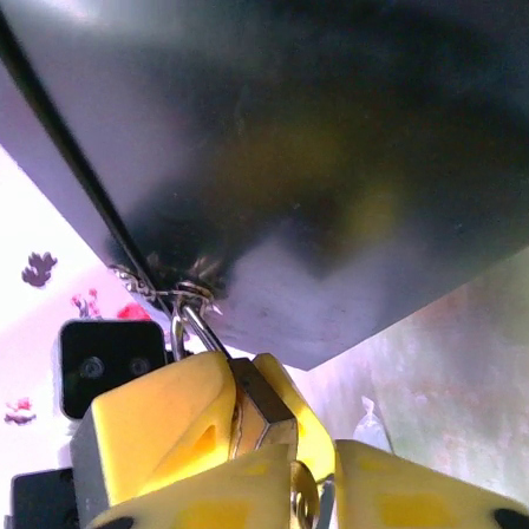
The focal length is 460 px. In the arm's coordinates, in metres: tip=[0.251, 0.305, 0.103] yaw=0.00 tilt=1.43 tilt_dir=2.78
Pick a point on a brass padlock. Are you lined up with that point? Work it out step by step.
Brass padlock: pixel (266, 407)
Where the gripper would land if it went straight down: right of the picture
Error right in the picture ≈ -0.009 m
Error up in the picture ≈ 0.009 m
Picture right, in the arm's axes = (cos(yaw), sin(yaw)) = (cos(0.00), sin(0.00)) = (1.000, 0.000)
Picture up, in the arm's axes = (-sin(yaw), cos(yaw)) = (0.000, 1.000)
Move = error right × picture right + error up × picture up = -0.009 × (1.000, 0.000) + 0.009 × (0.000, 1.000) = (-0.009, 0.009) m
Goal = tip + move = (0.251, 0.305) + (-0.009, 0.009) = (0.242, 0.314) m
Length of the move = √((-0.009)² + 0.009²) = 0.013 m
Lined up (within 0.02 m)? 0.013 < 0.02, so yes
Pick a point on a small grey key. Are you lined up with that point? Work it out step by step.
Small grey key: pixel (307, 503)
Where the gripper would land if it went straight down: right of the picture
Error right in the picture ≈ -0.024 m
Error up in the picture ≈ -0.022 m
Picture right, in the arm's axes = (cos(yaw), sin(yaw)) = (cos(0.00), sin(0.00)) = (1.000, 0.000)
Picture up, in the arm's axes = (-sin(yaw), cos(yaw)) = (0.000, 1.000)
Move = error right × picture right + error up × picture up = -0.024 × (1.000, 0.000) + (-0.022) × (0.000, 1.000) = (-0.024, -0.022) m
Goal = tip + move = (0.251, 0.305) + (-0.024, -0.022) = (0.227, 0.283) m
Length of the move = √((-0.024)² + (-0.022)²) = 0.033 m
Lined up (within 0.02 m)? 0.033 ≥ 0.02, so no
